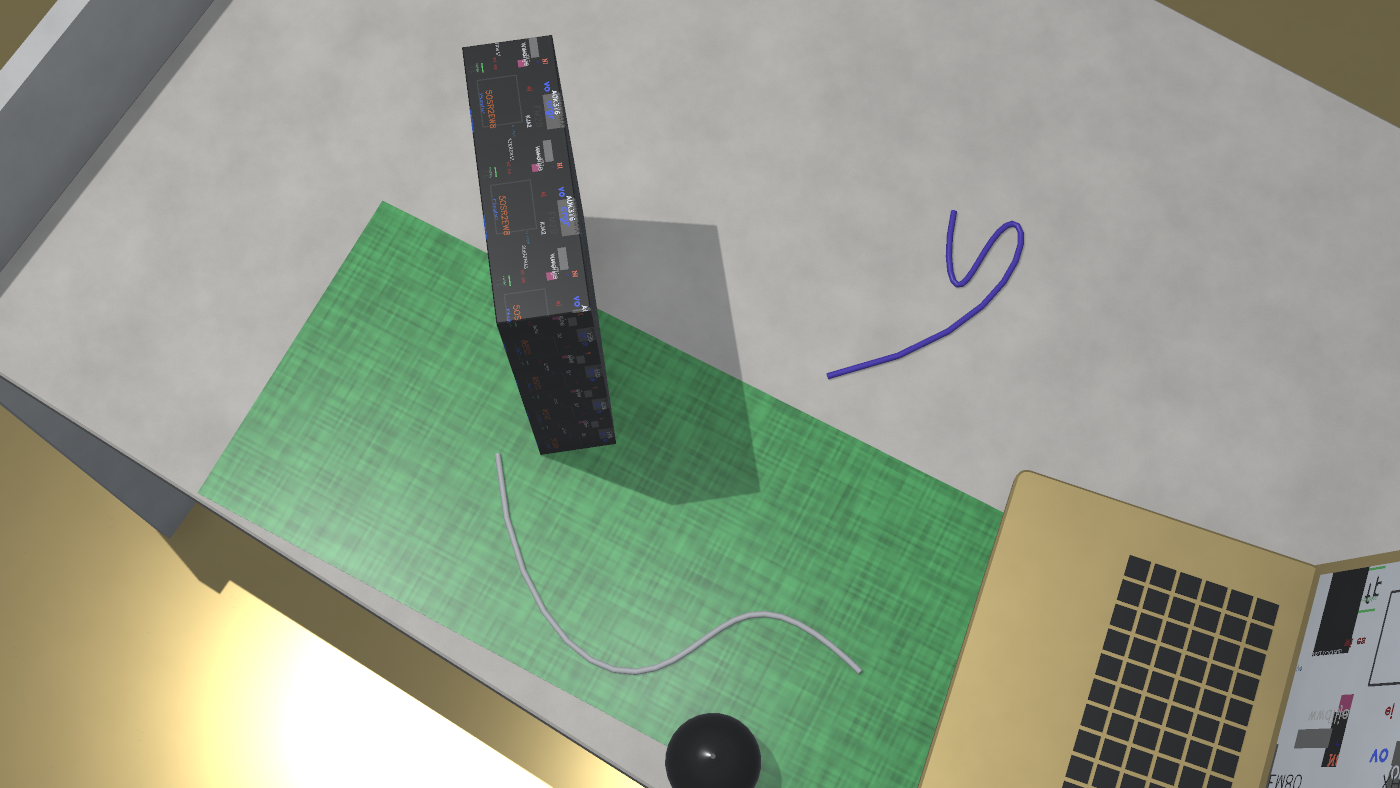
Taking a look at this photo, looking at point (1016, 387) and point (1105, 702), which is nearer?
point (1105, 702)

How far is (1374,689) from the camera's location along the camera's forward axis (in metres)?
1.208

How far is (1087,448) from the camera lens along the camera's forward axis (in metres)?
1.376

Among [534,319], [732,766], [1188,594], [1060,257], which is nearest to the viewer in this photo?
[534,319]

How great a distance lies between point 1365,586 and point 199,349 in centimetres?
86.6

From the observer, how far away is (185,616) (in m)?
1.982

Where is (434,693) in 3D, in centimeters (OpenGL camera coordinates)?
(-28.1, -31.7, -195.5)

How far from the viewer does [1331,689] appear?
4.113 ft

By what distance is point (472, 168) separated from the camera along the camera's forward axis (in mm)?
1450

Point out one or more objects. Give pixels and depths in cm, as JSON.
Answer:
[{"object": "ball", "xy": [713, 754], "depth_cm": 124.3}]

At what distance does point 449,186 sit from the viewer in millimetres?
1446

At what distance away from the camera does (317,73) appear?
147.6 cm

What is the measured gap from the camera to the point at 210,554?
6.570ft

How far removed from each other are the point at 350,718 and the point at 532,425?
76.1cm

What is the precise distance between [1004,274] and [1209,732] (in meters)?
0.372

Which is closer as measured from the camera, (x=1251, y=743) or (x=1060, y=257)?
(x=1251, y=743)

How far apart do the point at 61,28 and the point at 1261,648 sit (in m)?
0.973

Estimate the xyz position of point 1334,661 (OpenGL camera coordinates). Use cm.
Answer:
(43.5, -18.3, -126.4)
